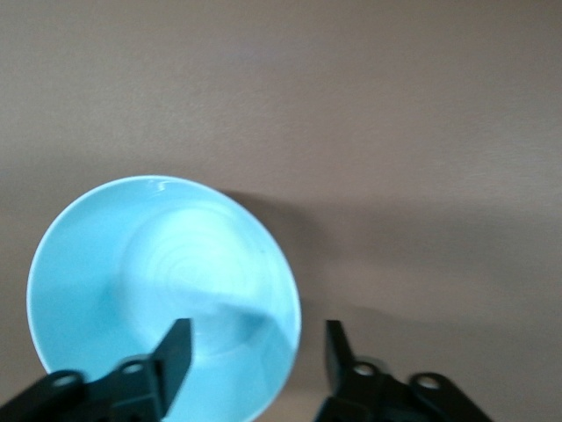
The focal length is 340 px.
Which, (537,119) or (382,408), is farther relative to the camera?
(537,119)

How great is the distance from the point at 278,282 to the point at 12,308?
16.0 centimetres

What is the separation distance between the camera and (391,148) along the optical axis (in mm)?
172

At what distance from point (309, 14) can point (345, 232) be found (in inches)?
4.39

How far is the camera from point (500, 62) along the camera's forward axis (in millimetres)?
164

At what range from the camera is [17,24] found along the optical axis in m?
0.180

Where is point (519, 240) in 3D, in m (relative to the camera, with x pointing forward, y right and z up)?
(0.171, 0.120, -0.014)

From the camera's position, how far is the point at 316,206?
0.582 ft

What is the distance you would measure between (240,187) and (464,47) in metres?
0.131

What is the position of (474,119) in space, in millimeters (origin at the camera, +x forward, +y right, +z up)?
(168, 95, 46)

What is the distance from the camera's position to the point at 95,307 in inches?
6.71

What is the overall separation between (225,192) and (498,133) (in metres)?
0.142

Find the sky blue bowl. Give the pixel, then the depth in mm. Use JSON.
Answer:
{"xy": [159, 273], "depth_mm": 182}

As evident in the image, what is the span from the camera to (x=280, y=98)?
174 mm

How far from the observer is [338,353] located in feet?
0.409

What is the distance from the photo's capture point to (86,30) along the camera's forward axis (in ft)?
0.584

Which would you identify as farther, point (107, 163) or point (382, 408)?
point (107, 163)

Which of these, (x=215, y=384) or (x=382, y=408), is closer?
(x=382, y=408)
